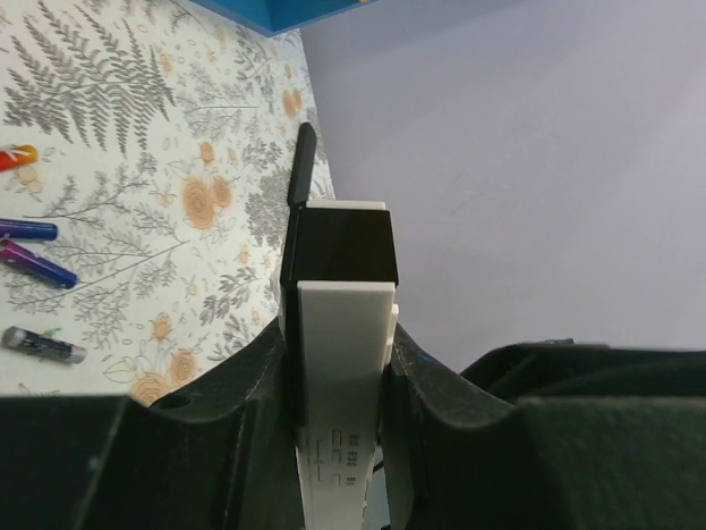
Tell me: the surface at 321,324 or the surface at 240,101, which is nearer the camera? the surface at 321,324
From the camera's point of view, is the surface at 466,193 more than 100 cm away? no
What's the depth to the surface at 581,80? ~64.8 cm
